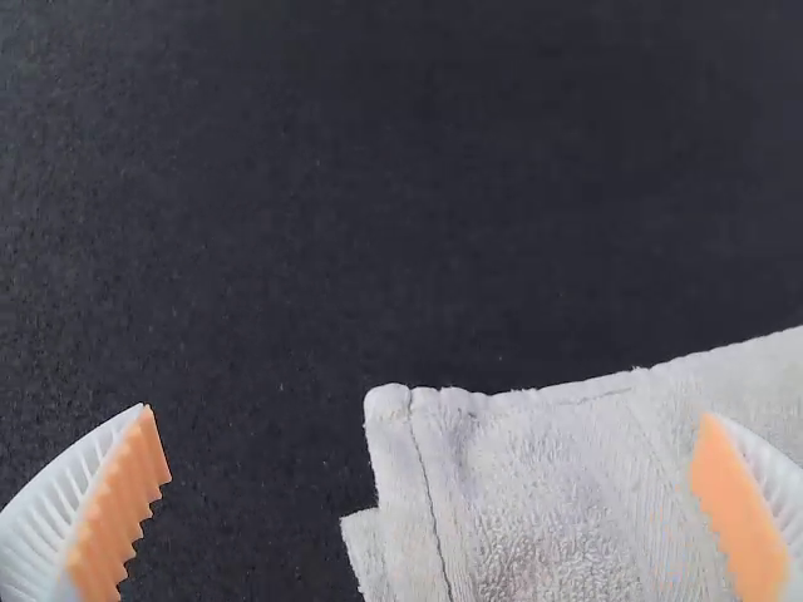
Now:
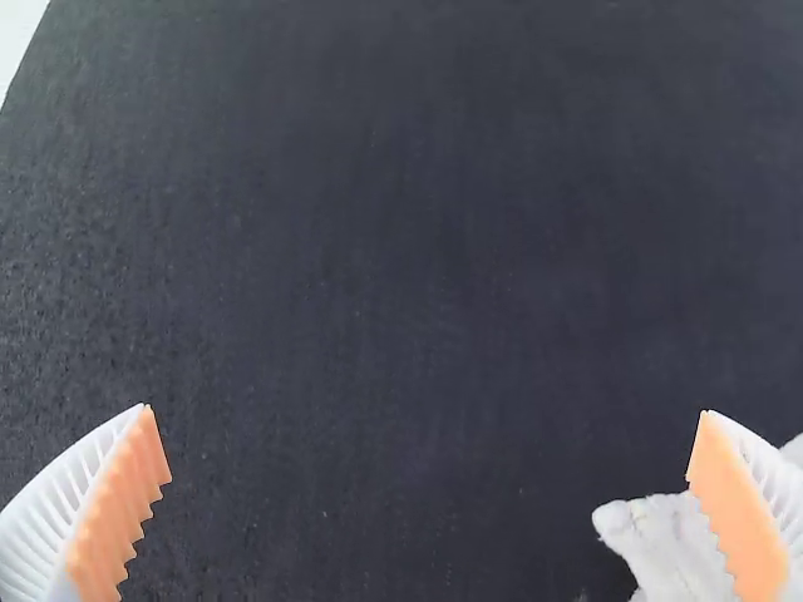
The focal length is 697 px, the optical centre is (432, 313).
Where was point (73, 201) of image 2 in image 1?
[32, 90]
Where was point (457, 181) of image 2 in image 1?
[427, 44]
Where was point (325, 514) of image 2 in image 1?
[282, 387]
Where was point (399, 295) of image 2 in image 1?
[365, 153]
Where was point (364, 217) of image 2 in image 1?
[328, 79]
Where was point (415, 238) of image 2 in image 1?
[383, 98]
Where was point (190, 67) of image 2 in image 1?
out of view
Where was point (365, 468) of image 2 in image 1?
[326, 333]
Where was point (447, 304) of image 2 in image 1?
[416, 160]
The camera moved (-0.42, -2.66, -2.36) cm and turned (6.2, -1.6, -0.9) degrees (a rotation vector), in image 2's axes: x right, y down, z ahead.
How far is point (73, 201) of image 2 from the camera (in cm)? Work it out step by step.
Same point in image 1: (32, 90)
Lens distortion: too large to triangulate
Depth by eye ≈ 31.8 cm
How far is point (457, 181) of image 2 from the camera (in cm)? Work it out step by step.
Same point in image 1: (427, 44)
Lens distortion: too large to triangulate
Depth by eye ≈ 33.2 cm
